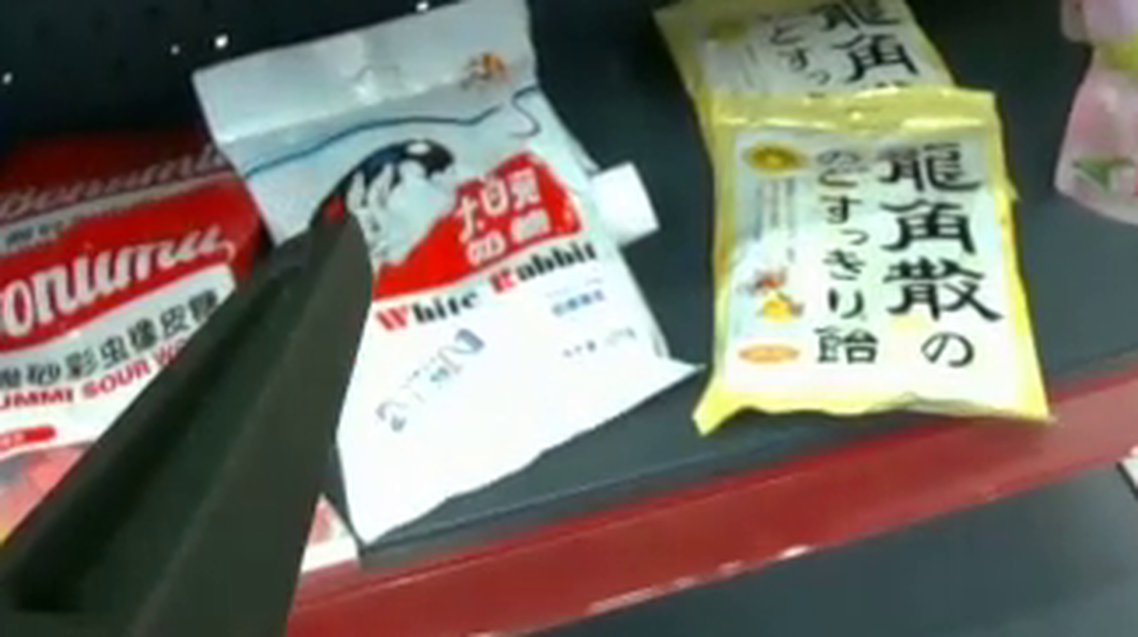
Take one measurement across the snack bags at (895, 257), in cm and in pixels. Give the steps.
Actual span ≈ 12.0 cm
Opposite edges: (716, 265), (1013, 253)
Span in the image = √((1013 - 716)² + (265 - 253)²) = 297 px
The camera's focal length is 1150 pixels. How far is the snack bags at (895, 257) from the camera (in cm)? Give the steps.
Depth = focal length · actual span / span in the image = 1150 · 12.0 / 297 = 46.5 cm
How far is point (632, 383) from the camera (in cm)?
43.2
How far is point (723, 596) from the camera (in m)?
0.81
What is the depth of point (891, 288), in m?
0.45
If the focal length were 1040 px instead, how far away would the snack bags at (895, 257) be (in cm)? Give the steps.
Depth = focal length · actual span / span in the image = 1040 · 12.0 / 297 = 42.0 cm
